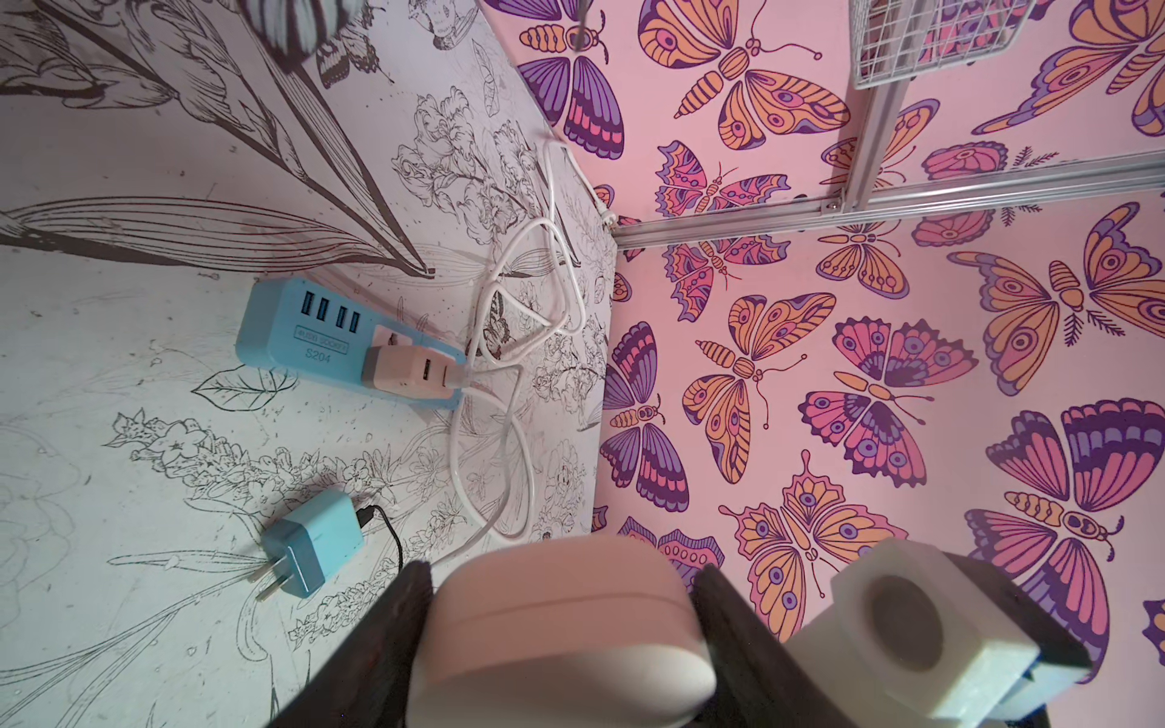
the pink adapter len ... 0.066 metres
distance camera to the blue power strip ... 0.229 metres
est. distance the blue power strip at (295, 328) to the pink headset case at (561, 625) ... 0.223 metres
